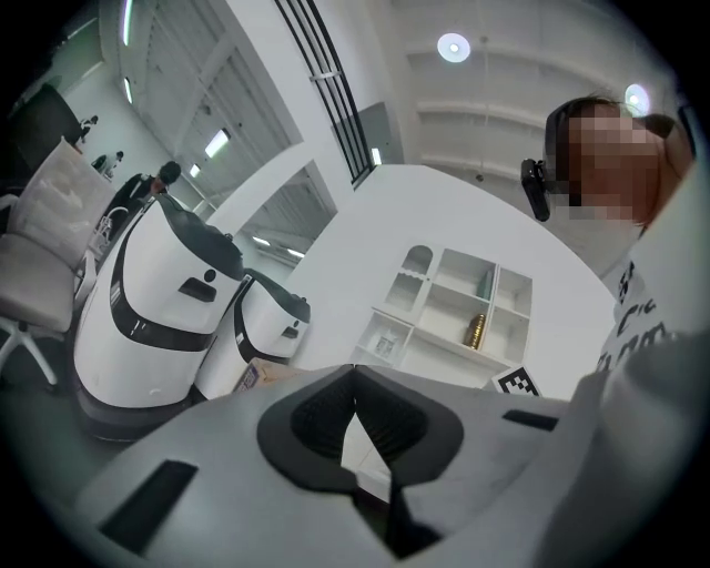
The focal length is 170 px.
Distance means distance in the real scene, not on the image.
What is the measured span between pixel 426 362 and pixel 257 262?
6982mm

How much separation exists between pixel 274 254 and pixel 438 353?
6.087m

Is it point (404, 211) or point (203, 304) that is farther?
point (404, 211)

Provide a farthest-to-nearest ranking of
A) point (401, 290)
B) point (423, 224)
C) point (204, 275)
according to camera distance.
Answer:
1. point (423, 224)
2. point (401, 290)
3. point (204, 275)

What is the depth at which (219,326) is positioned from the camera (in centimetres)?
85.0

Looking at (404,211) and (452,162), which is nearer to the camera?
(404,211)

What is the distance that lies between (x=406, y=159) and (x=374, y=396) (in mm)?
4792

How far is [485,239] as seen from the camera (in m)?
1.319

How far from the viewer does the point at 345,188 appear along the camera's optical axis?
2.148 metres

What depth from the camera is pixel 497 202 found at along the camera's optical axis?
4.882 ft

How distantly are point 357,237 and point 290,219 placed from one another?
2.505 metres

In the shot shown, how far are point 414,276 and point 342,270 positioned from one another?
0.773m

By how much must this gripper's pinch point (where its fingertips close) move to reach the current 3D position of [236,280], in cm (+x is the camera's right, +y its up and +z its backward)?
(-57.5, 7.4, -60.2)

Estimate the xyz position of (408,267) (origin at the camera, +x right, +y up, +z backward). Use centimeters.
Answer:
(40.7, 12.3, -121.4)

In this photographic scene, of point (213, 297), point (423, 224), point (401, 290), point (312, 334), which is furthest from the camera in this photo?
point (423, 224)

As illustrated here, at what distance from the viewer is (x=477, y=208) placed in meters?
1.525

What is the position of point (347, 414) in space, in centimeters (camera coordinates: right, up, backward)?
(-0.4, -8.8, -9.7)

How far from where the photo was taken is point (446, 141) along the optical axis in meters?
3.336

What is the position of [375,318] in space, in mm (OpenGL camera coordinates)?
(142, -234, -1107)

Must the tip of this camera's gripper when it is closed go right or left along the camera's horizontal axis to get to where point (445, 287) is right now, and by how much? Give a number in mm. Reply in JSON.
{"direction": "right", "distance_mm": 603}

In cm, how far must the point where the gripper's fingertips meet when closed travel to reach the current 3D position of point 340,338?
127.3

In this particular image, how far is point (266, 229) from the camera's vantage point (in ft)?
15.792

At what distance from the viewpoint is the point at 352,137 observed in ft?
6.864

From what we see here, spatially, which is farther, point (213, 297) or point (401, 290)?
point (401, 290)

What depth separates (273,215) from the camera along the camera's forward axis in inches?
149.87

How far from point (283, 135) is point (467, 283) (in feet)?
8.726

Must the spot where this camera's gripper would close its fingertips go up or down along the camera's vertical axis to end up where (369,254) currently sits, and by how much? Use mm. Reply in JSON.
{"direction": "up", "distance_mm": 350}
